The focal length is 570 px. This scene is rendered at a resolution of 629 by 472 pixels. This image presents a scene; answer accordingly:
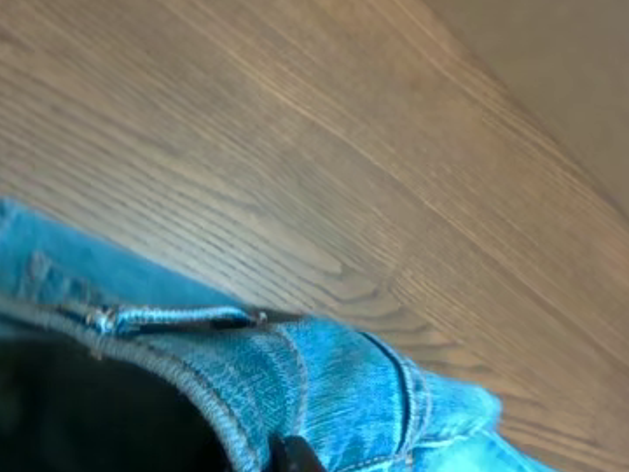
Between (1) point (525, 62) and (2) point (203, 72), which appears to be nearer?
(2) point (203, 72)

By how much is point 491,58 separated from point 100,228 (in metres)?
0.393

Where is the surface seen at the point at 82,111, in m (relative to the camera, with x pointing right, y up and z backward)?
(-0.136, 0.073, -0.324)

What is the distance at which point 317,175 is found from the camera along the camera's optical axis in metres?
0.421

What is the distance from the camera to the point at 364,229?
44.2 centimetres

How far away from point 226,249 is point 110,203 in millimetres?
80

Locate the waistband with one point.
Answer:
(208,380)

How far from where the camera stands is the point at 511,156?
563 millimetres

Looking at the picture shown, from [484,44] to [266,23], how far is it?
22.1 centimetres

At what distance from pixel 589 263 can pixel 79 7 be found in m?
0.541

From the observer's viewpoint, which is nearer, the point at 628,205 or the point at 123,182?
the point at 123,182

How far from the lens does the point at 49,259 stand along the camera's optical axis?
0.948 feet

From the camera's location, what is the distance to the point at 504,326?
526 mm

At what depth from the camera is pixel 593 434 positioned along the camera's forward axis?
589 mm

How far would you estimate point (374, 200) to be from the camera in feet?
1.483

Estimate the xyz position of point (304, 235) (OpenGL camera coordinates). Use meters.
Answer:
(-0.008, 0.000, -0.408)

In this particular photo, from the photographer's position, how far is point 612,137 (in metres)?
0.576

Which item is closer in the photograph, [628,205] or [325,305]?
[325,305]
